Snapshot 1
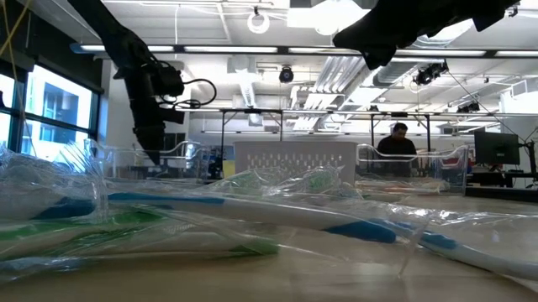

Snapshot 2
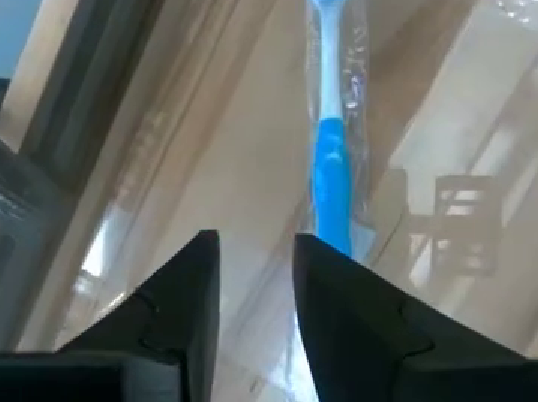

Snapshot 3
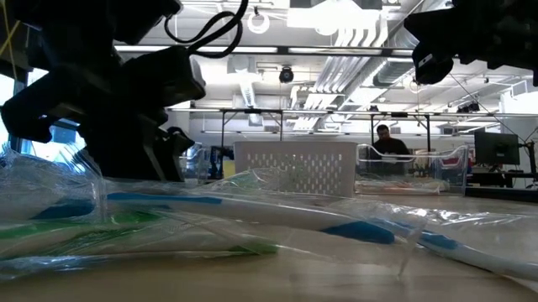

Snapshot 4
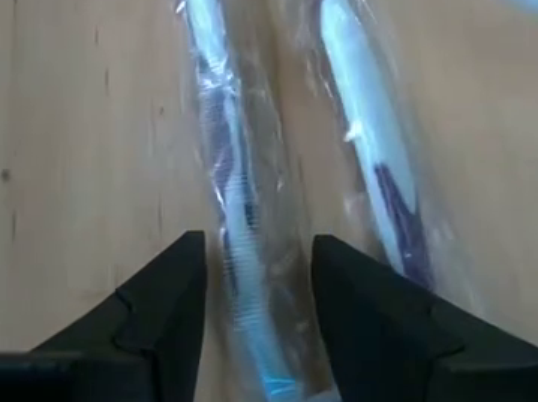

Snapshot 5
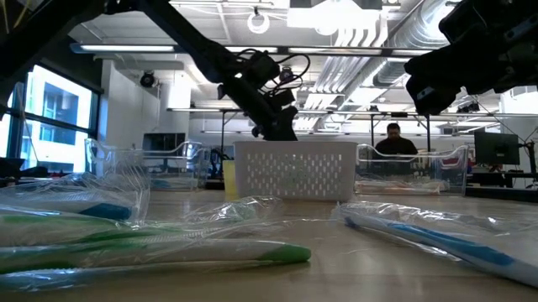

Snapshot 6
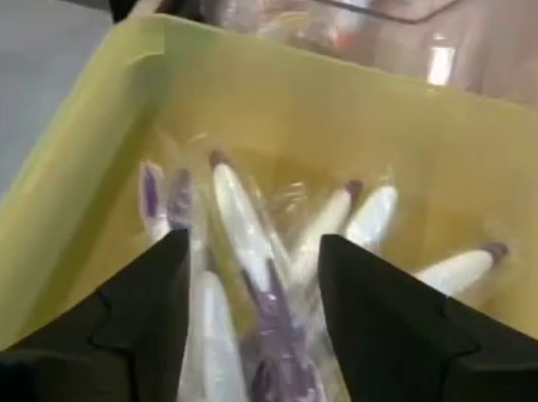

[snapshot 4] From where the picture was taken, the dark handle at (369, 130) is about 11cm away.
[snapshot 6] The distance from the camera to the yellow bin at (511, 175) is 20cm.
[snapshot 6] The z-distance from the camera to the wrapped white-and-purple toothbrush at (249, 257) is 18cm.
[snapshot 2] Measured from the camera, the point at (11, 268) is 16cm away.
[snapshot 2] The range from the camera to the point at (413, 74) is 15cm.
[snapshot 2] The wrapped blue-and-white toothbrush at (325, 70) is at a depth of 15cm.
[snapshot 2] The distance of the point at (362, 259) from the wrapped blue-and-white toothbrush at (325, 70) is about 6cm.
